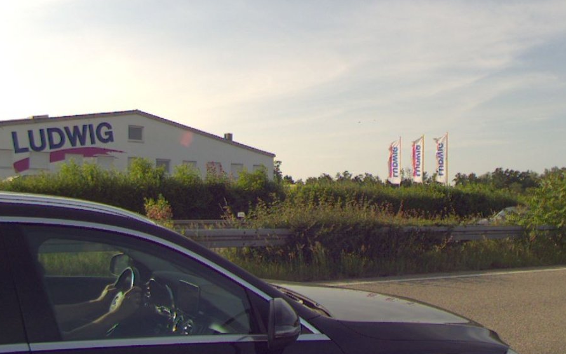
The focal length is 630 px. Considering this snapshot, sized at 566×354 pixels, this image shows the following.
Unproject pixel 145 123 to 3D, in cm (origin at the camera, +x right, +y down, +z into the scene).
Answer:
(-1149, -426, 5199)

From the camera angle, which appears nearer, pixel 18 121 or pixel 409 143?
pixel 18 121

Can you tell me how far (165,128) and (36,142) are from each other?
1104cm

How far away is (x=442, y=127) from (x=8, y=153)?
111 ft

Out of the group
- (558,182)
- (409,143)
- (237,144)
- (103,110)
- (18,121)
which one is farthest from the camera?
(237,144)

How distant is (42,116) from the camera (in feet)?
152

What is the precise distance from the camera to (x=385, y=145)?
2185 inches

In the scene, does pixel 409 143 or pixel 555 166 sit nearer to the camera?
pixel 555 166

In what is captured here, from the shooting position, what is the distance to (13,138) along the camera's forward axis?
44.7 meters

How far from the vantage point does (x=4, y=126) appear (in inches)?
1746

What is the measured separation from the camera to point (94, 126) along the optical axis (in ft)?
161

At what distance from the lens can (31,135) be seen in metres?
45.7

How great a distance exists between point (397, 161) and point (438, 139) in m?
5.06

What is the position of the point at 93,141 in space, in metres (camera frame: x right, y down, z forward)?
(-14.86, -2.69, 48.93)

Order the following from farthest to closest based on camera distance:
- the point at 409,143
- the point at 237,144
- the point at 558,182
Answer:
the point at 237,144 → the point at 409,143 → the point at 558,182

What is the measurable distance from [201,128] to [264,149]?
7.50 m

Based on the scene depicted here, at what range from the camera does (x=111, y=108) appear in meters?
49.8

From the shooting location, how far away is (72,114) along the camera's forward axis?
4777 cm

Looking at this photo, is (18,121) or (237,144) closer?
(18,121)

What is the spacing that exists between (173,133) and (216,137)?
182 inches

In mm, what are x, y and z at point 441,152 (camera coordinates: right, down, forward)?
(13118, -1973, 52014)

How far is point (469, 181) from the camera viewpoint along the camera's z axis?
4098 cm

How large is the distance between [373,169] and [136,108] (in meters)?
23.8
